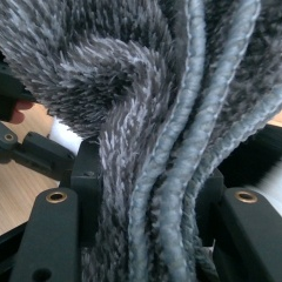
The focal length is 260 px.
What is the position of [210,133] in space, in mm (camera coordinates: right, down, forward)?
(17, -2, 66)

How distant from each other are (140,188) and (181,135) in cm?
1.7

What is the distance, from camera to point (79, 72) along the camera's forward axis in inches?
3.01

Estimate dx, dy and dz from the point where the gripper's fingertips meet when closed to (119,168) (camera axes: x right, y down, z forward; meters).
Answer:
(-0.004, 0.002, -0.037)

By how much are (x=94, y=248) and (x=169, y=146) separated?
4.0 centimetres

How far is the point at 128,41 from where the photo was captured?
76 mm

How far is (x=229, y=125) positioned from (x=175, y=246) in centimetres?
3.4

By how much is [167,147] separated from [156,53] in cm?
2.7

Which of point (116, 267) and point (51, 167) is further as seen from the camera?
point (51, 167)

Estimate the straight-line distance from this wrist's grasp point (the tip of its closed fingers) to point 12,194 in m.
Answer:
0.178

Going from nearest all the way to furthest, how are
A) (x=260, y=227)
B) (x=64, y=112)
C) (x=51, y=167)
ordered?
(x=260, y=227), (x=64, y=112), (x=51, y=167)

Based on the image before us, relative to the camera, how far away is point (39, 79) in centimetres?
7.9

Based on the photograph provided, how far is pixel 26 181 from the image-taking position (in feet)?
0.791

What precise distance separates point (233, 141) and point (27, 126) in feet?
0.832

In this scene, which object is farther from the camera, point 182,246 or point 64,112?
point 64,112

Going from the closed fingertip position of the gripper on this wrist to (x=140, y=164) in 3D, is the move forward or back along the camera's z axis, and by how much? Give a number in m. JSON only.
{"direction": "back", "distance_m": 0.042}

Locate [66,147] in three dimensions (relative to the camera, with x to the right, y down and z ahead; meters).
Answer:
(-0.047, 0.004, 0.157)

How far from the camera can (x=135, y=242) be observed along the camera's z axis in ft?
0.219

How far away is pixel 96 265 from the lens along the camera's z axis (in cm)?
7.6

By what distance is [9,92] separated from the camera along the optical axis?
0.604ft

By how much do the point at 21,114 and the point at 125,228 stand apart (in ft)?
0.562

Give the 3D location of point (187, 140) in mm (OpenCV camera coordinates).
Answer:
(11, 0, 66)

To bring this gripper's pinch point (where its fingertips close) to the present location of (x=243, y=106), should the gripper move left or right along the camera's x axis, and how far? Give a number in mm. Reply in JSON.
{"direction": "right", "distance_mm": 29}

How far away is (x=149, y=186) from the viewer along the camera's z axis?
0.220ft

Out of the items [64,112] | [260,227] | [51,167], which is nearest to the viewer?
[260,227]

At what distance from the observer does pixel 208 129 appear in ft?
0.213

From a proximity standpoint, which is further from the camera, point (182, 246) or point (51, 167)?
point (51, 167)
